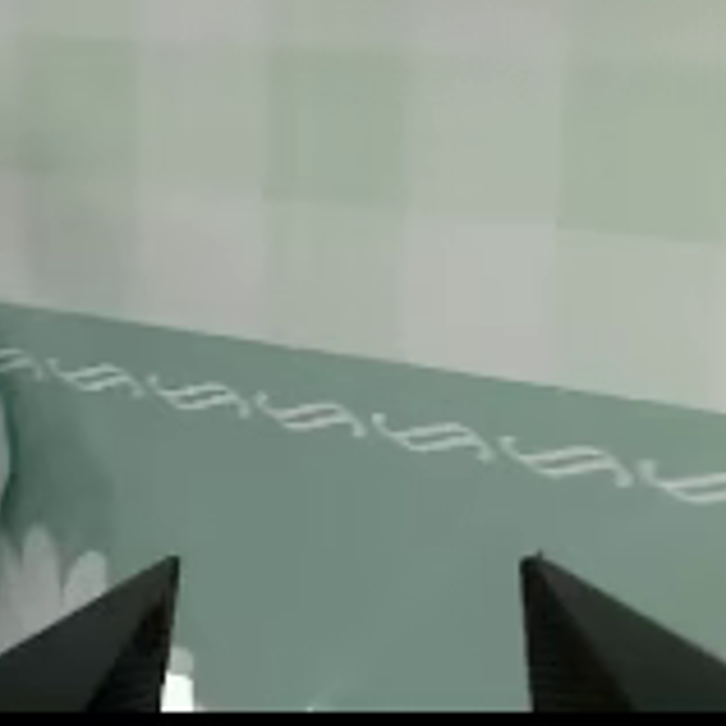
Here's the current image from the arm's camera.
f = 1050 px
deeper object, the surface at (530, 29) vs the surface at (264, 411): the surface at (264, 411)
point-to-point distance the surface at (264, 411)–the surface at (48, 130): 4.2 inches
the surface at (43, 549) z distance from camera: 13.9 inches
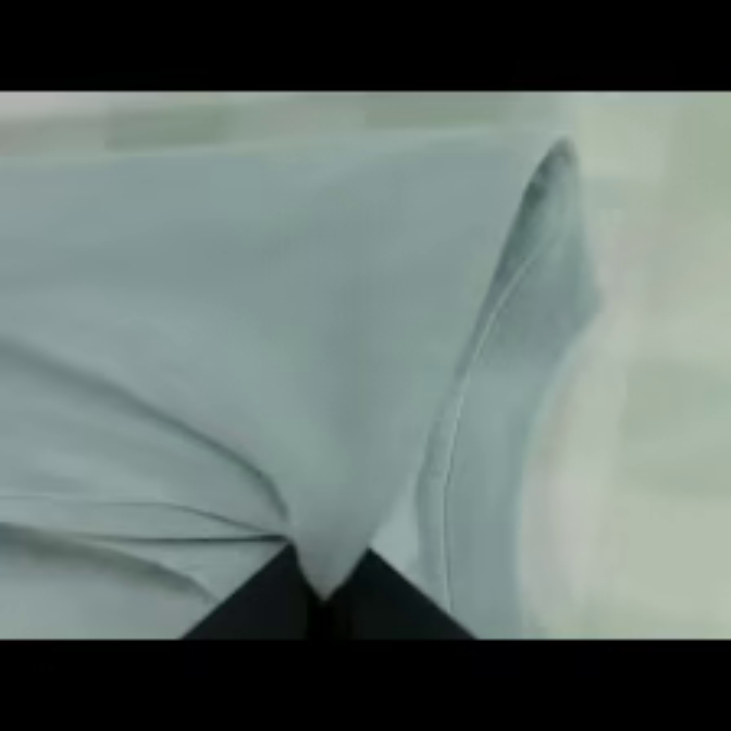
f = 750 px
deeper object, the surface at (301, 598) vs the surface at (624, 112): the surface at (624, 112)
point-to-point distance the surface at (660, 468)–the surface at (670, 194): 3.1 inches
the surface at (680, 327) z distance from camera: 8.2 inches
